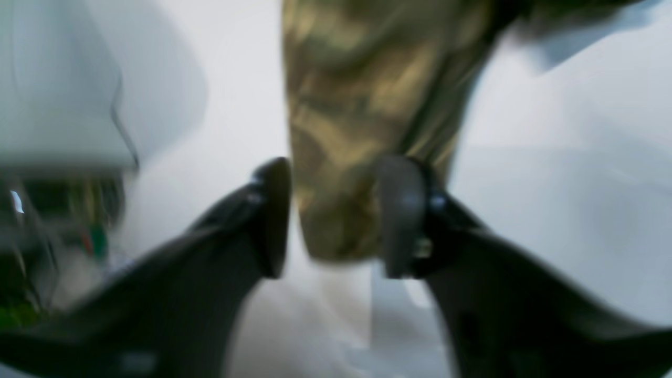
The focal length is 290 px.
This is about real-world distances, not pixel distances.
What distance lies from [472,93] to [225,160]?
220 mm

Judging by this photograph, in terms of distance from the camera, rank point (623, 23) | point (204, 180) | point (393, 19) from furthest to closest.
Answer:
1. point (204, 180)
2. point (393, 19)
3. point (623, 23)

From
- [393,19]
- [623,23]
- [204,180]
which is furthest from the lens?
[204,180]

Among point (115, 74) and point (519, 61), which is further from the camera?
point (115, 74)

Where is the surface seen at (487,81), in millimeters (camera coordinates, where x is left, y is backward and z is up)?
(-83, -160, 62)

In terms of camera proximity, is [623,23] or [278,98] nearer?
[623,23]

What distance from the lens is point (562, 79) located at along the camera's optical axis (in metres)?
0.142

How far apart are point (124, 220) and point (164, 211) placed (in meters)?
0.102

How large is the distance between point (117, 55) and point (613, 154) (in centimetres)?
49.2

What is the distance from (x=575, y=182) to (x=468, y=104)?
68 mm

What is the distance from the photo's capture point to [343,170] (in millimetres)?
207

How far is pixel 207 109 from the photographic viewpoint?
283mm

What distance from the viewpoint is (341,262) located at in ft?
0.730

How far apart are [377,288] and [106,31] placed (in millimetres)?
461

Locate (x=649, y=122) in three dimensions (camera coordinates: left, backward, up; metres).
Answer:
(-0.139, -0.126, 0.031)

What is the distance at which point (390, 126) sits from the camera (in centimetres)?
18.8

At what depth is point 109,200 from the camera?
38.6 cm

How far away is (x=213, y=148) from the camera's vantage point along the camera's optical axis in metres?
0.284

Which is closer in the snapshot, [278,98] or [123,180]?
[278,98]

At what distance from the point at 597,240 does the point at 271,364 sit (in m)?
0.262

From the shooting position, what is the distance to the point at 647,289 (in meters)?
0.130

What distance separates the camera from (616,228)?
13.6 cm

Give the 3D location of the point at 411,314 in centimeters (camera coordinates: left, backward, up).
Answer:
(-4.7, -19.2, -8.3)
